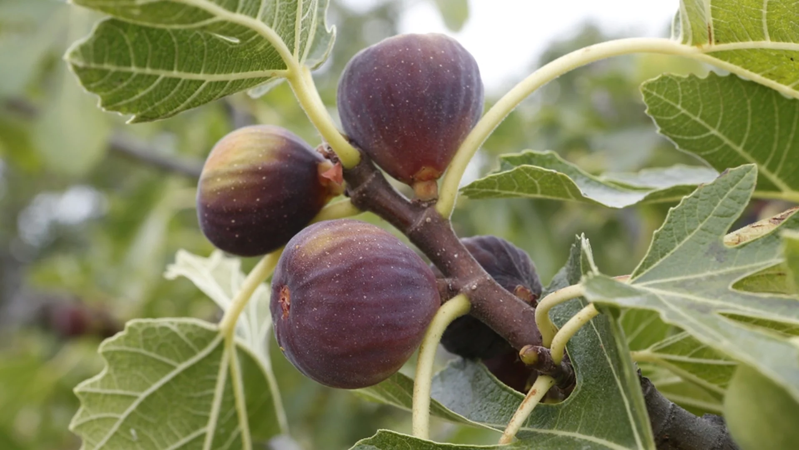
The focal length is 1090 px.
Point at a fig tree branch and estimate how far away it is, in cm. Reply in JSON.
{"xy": [444, 254], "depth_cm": 30.3}
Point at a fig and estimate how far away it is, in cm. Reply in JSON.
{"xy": [350, 303], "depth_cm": 27.8}
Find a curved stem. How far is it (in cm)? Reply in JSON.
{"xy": [536, 83], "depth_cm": 31.2}
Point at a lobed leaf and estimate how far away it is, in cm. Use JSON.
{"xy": [583, 184], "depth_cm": 35.4}
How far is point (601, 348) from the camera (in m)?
0.280
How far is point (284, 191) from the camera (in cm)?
32.3
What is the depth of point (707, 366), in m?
0.326
